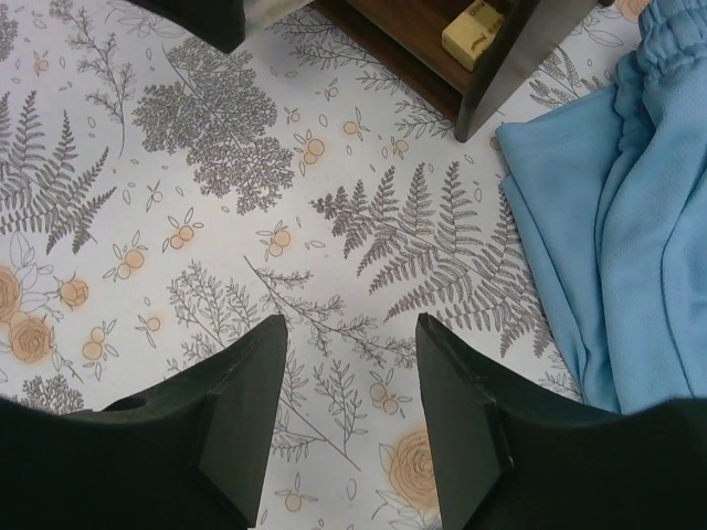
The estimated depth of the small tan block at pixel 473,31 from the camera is 203 mm.
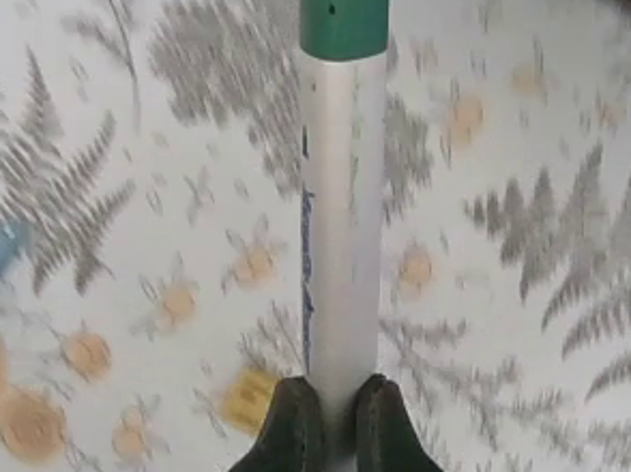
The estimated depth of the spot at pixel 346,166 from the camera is 123 mm.
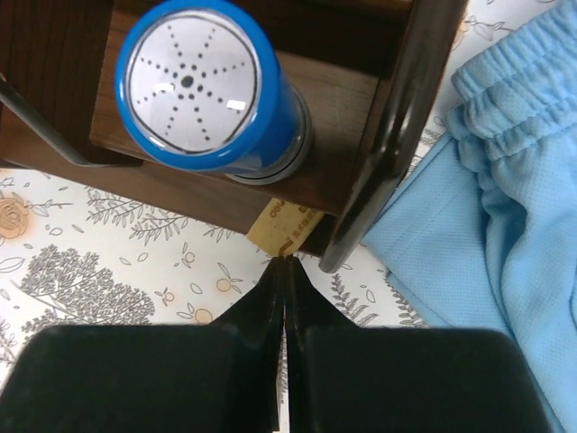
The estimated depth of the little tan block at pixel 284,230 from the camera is 149 mm.
